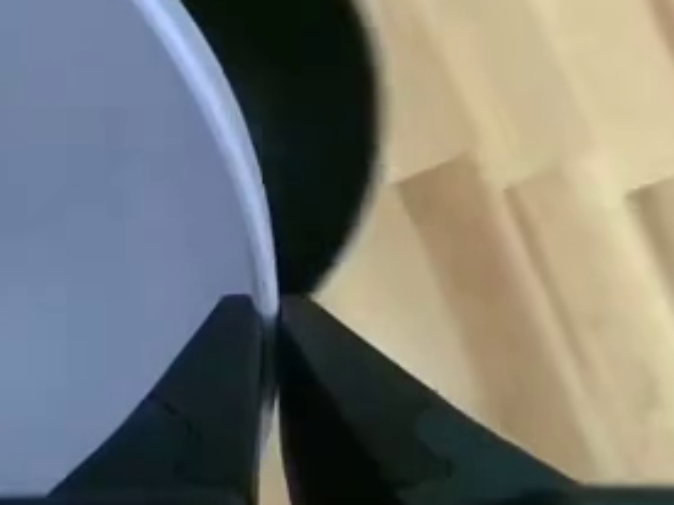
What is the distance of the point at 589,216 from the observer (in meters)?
0.384

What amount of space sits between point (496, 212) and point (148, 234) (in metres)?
0.285

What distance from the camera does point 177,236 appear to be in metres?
0.118

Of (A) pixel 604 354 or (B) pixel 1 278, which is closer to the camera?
(B) pixel 1 278

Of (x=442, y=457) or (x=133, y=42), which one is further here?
(x=133, y=42)

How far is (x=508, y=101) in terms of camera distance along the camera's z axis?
38.1cm

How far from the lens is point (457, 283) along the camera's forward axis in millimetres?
390

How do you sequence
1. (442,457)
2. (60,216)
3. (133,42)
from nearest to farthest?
1. (442,457)
2. (133,42)
3. (60,216)

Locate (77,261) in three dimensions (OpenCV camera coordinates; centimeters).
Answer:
(-4.3, 0.2, 12.7)

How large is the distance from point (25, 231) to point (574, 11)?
1.029ft

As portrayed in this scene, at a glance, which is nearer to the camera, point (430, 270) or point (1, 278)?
point (1, 278)

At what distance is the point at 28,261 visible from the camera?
13.0cm

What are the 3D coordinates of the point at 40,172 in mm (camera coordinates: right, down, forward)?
(-48, -13, 121)

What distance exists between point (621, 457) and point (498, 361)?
2.65 inches

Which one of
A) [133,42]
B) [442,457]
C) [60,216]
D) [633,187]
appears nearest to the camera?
[442,457]

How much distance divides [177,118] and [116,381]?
0.160ft

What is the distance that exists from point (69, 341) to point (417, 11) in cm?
29.1

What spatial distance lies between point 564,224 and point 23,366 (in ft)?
0.973

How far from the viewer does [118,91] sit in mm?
109

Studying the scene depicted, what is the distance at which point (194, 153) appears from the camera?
110mm

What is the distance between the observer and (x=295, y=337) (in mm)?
92

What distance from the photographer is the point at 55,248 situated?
127 millimetres

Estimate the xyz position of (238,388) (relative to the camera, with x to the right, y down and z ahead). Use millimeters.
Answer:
(-10, 13, 77)
